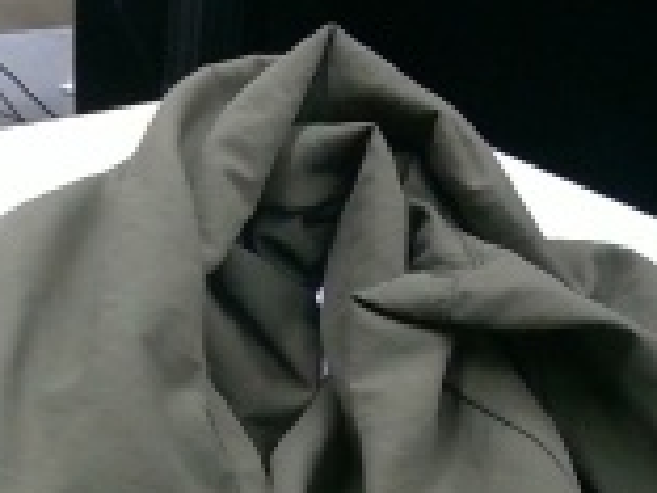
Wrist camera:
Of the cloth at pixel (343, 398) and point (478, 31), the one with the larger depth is point (478, 31).
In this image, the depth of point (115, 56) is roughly 153 cm.
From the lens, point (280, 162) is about 25 cm away.
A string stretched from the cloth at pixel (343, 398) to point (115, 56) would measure 141 cm.
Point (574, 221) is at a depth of 52 cm.
